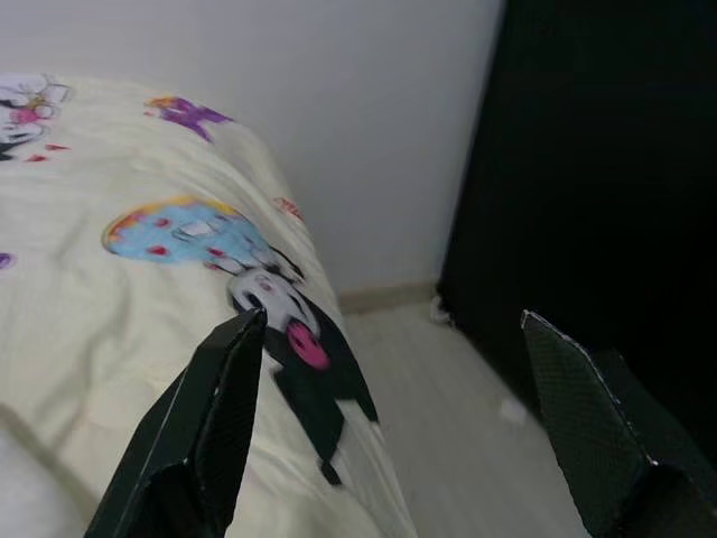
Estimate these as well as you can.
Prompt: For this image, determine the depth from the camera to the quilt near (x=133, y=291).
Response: Estimated at 326 mm.

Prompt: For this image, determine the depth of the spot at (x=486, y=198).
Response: Estimated at 895 mm.

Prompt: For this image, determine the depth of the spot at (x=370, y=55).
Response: Estimated at 825 mm.

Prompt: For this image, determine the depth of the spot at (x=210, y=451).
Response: Estimated at 73 mm.

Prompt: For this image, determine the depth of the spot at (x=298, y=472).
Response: Estimated at 243 mm.

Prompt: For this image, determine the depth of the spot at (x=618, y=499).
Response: Estimated at 73 mm.

